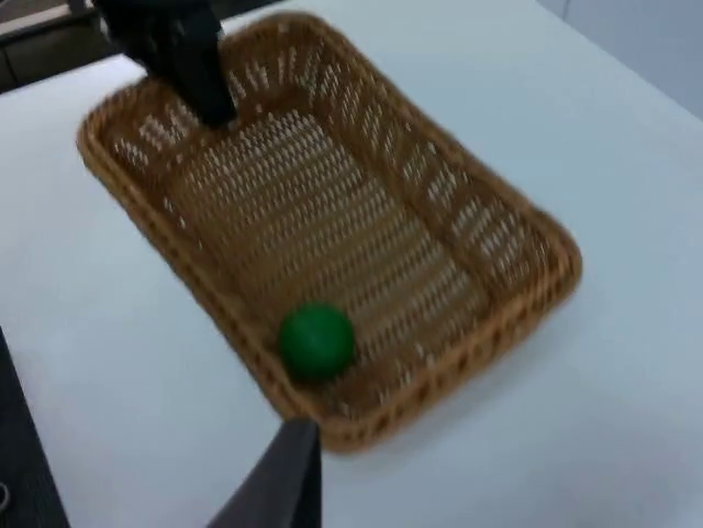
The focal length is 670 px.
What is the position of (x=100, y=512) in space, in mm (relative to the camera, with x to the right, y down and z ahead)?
(-172, 157, 464)

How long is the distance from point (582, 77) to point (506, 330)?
447mm

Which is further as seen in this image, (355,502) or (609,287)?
(609,287)

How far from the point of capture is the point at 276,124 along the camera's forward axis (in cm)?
62.6

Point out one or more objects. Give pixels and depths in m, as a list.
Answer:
- green ball (316, 341): 0.456 m

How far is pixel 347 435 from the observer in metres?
0.380

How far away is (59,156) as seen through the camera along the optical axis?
680 millimetres

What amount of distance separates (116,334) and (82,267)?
83mm

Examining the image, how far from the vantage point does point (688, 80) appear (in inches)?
27.84

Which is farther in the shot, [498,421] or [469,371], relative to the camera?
[498,421]

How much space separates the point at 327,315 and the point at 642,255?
305mm

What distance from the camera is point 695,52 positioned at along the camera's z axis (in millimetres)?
685

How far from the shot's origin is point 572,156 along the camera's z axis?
674 millimetres

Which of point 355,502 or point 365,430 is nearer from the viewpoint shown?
point 365,430

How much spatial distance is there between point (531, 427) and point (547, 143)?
12.60 inches

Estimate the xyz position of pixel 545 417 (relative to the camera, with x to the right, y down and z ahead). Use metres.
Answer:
(0.146, 0.100, 0.503)

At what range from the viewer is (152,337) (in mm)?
550

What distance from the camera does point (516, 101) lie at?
2.388ft
